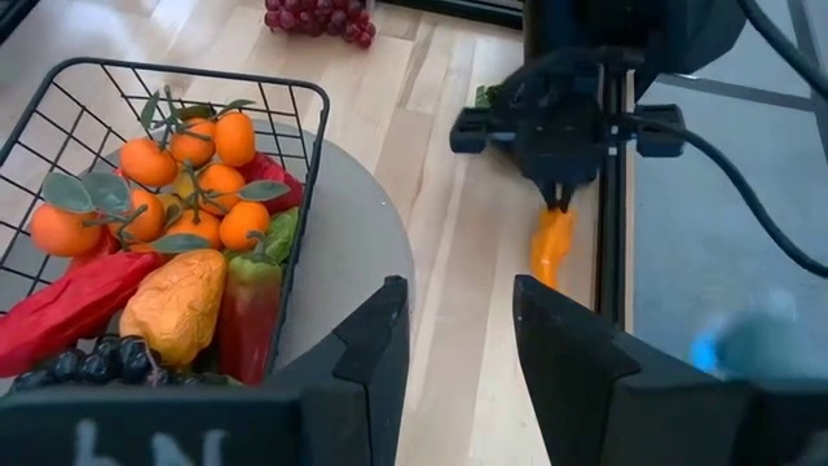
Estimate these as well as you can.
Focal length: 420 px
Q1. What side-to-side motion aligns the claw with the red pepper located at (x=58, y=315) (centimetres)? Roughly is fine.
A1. Left by 26 centimeters

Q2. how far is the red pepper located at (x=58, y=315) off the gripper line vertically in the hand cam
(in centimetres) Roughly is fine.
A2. Down by 10 centimeters

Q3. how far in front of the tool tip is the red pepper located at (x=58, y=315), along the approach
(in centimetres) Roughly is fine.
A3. 15 centimeters

